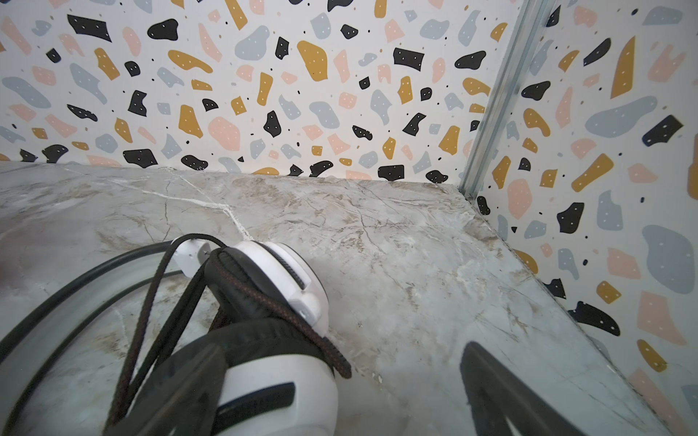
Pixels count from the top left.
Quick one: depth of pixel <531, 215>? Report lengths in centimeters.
about 39 centimeters
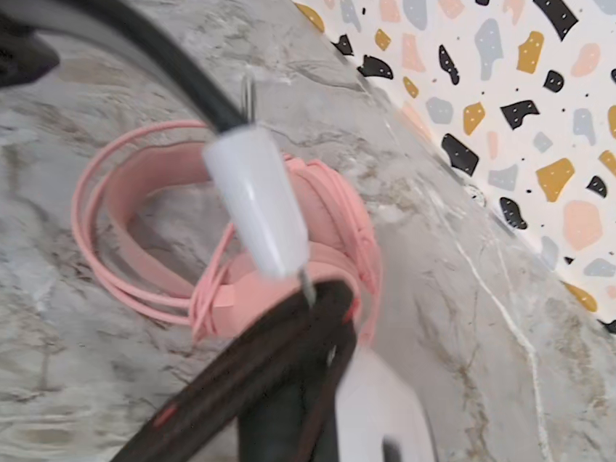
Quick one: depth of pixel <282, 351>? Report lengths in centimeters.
about 13 centimeters
